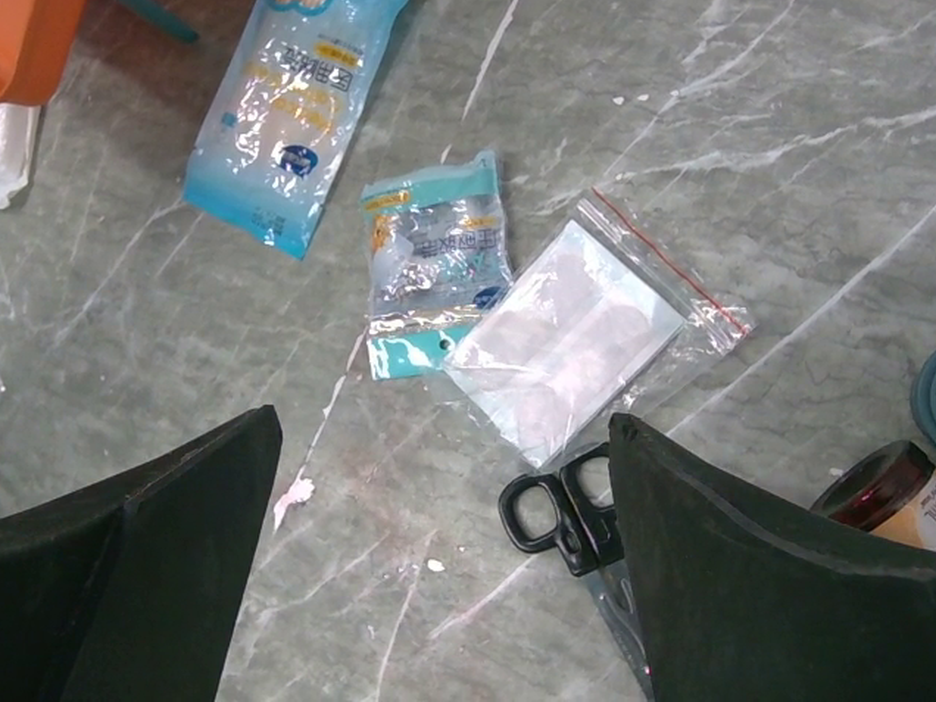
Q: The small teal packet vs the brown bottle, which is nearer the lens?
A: brown bottle
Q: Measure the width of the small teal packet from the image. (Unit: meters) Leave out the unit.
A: 0.067
